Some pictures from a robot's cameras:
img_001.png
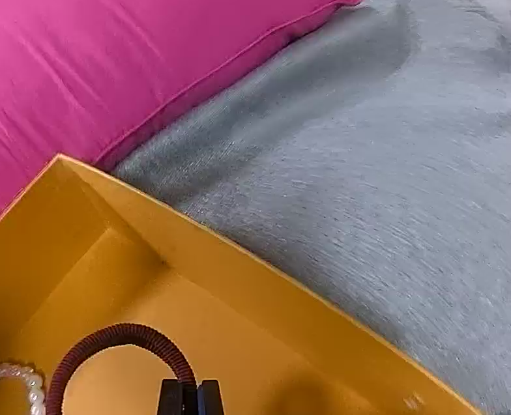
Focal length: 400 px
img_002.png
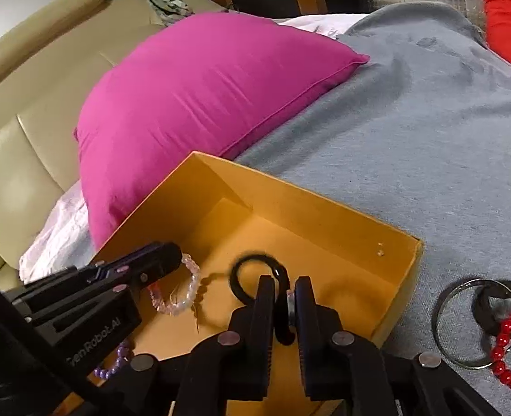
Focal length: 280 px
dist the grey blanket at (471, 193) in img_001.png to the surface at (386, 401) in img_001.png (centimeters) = 15.5
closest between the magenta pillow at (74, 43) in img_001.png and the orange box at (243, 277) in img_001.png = orange box
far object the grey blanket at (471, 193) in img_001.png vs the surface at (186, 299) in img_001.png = grey blanket at (471, 193) in img_001.png
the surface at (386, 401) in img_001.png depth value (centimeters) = 13.2
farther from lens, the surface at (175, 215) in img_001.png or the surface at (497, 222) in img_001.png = surface at (497, 222) in img_001.png
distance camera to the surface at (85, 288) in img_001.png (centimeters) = 18.7
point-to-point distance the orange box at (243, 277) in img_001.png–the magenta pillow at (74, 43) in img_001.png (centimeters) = 15.8
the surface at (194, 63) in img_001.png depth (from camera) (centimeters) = 22.6
